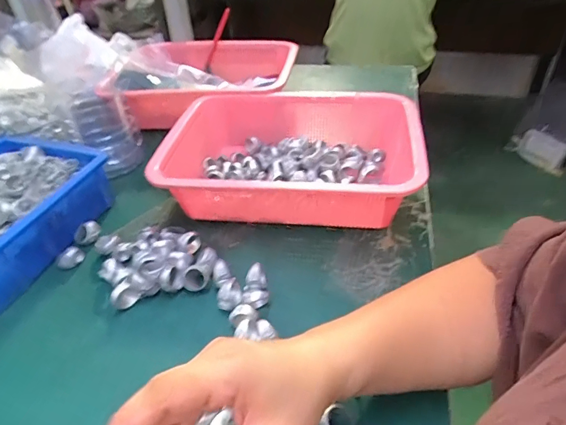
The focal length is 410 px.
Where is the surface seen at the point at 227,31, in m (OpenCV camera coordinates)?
(-0.252, -0.821, 1.862)

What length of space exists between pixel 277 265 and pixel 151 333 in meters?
0.14

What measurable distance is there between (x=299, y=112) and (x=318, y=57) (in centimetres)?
144.4

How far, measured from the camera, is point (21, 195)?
0.47m

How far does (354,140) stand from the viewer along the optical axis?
1.927 feet

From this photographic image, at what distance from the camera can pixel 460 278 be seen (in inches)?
12.91

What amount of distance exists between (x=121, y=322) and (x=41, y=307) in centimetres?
9.6

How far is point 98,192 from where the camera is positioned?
0.51 meters

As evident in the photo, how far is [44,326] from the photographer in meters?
0.40

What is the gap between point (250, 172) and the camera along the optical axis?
53.4cm

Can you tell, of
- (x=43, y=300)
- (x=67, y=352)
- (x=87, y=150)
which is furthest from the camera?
(x=87, y=150)

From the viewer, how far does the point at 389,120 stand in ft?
1.76

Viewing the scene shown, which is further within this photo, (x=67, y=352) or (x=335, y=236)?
(x=335, y=236)

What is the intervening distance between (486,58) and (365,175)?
6.374 feet

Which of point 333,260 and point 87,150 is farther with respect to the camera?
point 87,150

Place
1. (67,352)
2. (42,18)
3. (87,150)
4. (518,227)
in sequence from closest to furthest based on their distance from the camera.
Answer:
(518,227) → (67,352) → (87,150) → (42,18)

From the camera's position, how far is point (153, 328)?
15.10 inches

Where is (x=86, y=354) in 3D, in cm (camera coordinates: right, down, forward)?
(-17.3, 12.5, 36.1)

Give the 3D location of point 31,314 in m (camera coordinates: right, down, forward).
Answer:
(-0.253, 0.103, 0.411)

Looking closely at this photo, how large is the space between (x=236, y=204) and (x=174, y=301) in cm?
12.9

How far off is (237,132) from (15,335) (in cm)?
37.7

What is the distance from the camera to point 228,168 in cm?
53.5

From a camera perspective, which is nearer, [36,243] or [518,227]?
[518,227]
